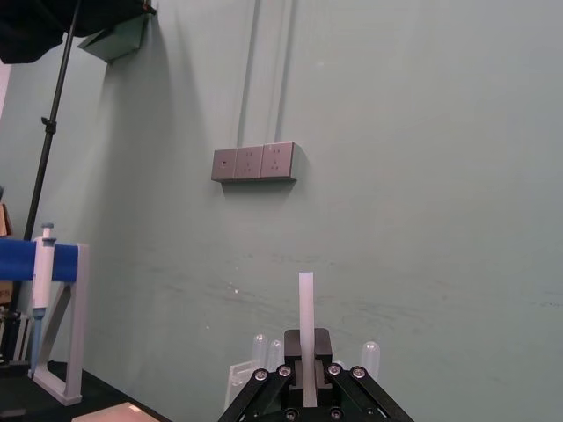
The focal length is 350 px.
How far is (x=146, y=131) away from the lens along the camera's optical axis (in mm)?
1232

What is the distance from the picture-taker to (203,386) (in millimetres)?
894

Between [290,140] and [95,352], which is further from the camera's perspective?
[95,352]

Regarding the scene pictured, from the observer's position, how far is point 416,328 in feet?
2.075

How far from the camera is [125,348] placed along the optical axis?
3.620 feet

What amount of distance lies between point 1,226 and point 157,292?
3.109 feet

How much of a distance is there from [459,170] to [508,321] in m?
0.268

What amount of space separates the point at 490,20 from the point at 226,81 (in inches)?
26.94

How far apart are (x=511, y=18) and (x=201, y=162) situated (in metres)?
0.805

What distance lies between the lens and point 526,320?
1.778 feet

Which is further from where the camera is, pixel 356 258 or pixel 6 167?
pixel 6 167

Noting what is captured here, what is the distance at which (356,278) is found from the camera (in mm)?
713

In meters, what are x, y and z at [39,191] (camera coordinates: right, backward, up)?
(-0.732, -1.022, 0.076)

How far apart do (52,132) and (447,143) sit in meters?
1.077

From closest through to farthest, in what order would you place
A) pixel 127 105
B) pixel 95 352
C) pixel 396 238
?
pixel 396 238 → pixel 95 352 → pixel 127 105

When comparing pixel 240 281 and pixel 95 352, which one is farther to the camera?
pixel 95 352

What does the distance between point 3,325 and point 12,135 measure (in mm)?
1507

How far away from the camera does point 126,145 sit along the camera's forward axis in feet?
4.246

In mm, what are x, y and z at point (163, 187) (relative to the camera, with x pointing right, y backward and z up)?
(-396, -1124, 94)

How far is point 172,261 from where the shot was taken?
104.1cm

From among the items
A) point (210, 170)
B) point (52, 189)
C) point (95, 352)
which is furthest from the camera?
point (52, 189)

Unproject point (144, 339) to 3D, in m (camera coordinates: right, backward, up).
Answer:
(-0.430, -1.056, -0.378)

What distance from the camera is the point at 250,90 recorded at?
0.970 m
